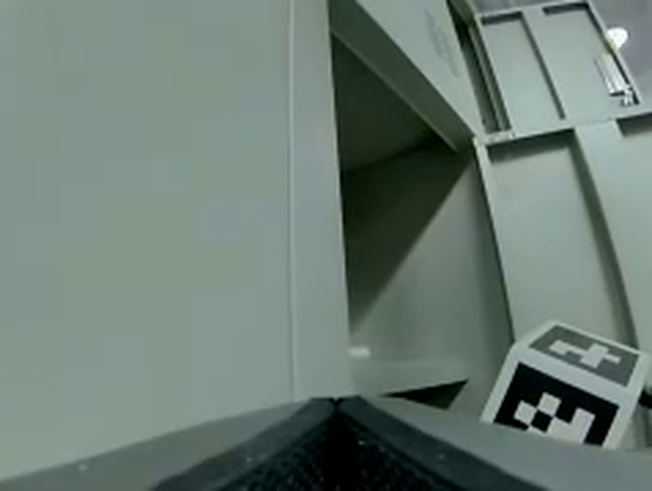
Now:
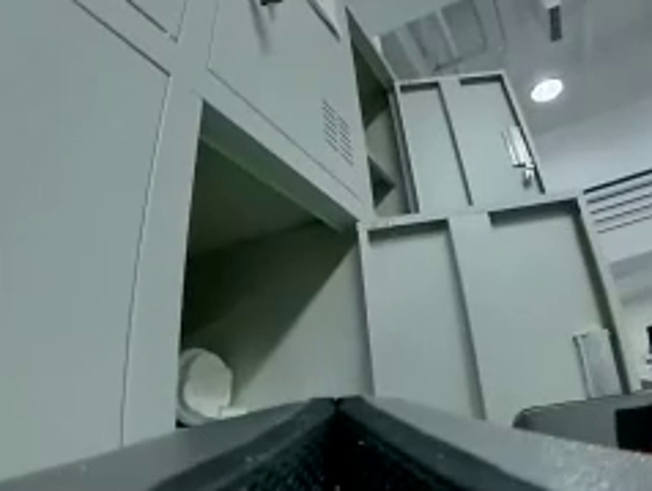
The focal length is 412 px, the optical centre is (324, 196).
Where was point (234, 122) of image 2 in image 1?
[358, 3]
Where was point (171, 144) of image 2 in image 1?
[303, 12]
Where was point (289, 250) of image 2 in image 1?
[397, 178]
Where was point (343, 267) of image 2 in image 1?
[459, 189]
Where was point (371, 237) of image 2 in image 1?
[490, 152]
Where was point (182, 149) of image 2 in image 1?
[315, 21]
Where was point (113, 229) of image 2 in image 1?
[263, 69]
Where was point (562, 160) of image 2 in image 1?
hidden
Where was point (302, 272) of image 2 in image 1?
[413, 201]
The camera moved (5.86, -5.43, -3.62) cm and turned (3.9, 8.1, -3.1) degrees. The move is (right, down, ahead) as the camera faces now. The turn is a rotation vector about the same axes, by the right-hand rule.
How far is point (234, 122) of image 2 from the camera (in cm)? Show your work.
Same point in image 1: (358, 3)
Lens distortion: too large to triangulate
Depth by eye ≈ 30.2 cm
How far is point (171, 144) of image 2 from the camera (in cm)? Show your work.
Same point in image 1: (303, 12)
Lens distortion: too large to triangulate
Depth by eye ≈ 23.6 cm
